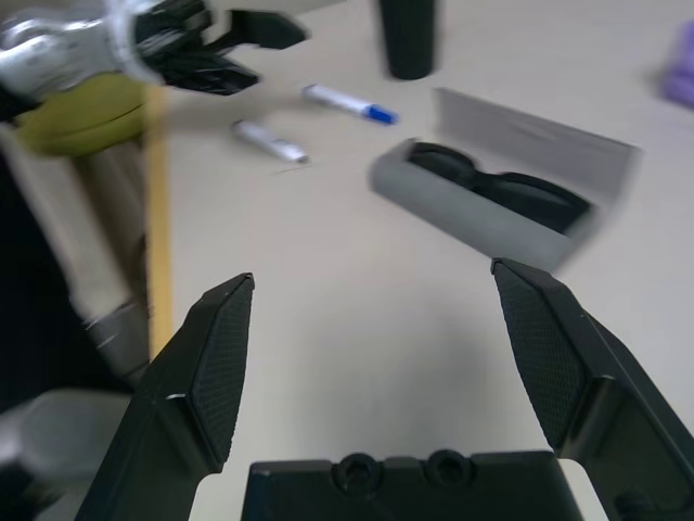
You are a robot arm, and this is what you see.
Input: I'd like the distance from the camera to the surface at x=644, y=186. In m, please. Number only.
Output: 0.306
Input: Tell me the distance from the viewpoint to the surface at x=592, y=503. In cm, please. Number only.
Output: 17.9
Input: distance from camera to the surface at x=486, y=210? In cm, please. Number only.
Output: 27.8
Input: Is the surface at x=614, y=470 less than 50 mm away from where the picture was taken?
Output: no
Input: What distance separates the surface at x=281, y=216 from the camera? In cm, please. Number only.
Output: 34.8
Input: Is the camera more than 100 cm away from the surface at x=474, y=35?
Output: no
